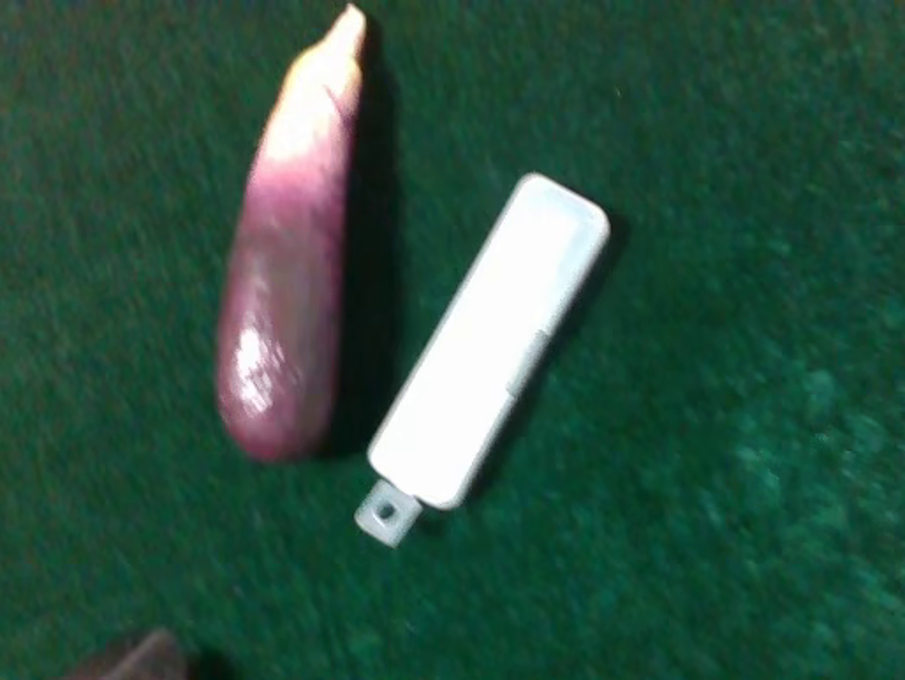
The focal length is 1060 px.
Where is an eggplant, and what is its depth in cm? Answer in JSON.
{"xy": [280, 300], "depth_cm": 38.1}
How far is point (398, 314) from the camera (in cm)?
41.6
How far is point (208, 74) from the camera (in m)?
0.438
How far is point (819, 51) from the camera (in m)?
0.404
